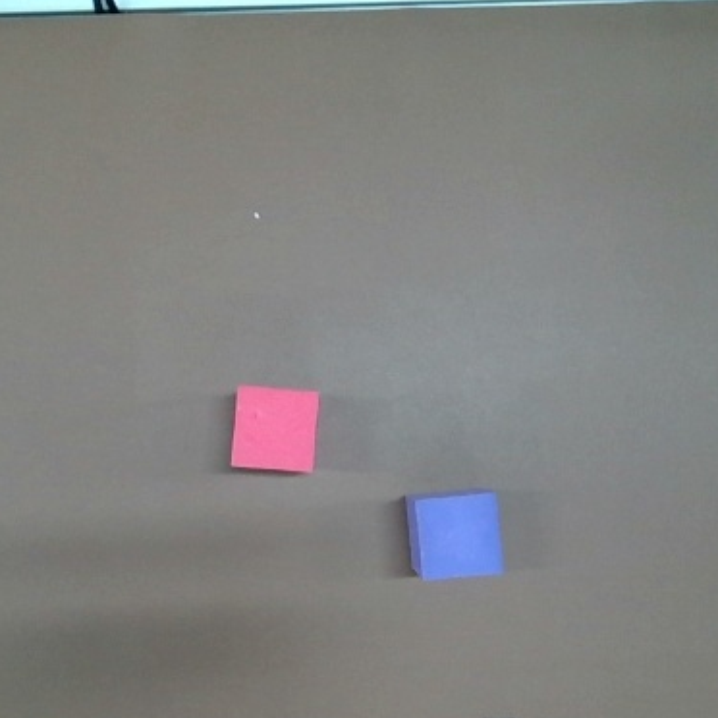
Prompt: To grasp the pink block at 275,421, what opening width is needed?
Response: 5.7 centimeters.

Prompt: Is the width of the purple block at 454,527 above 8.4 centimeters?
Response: No.

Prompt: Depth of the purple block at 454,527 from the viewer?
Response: 54.3 centimeters.

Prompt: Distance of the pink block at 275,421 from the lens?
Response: 54.1 centimeters.

